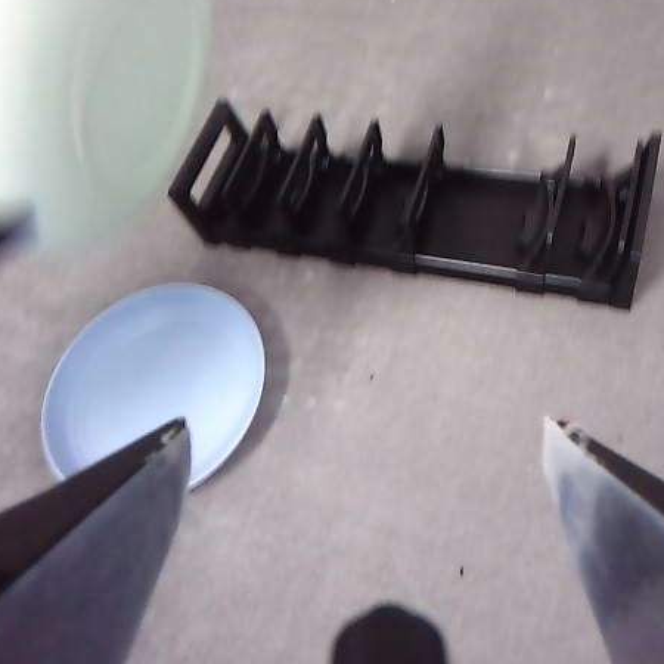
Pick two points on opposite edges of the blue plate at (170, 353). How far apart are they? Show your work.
Actual size ≈ 18.9 cm
Edge pixels: (52, 374), (261, 391)
Size in the image = √((261 − 52)² + (391 − 374)²) = 210 px
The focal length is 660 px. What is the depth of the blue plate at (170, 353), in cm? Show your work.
Distance = focal length × actual size ÷ size in the image = 660 × 18.9 ÷ 210 = 59.4 cm
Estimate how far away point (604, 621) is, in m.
0.110
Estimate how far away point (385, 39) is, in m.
0.748
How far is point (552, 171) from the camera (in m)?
0.571
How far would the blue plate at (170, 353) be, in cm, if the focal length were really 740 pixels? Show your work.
Distance = focal length × actual size ÷ size in the image = 740 × 18.9 ÷ 210 = 66.6 cm
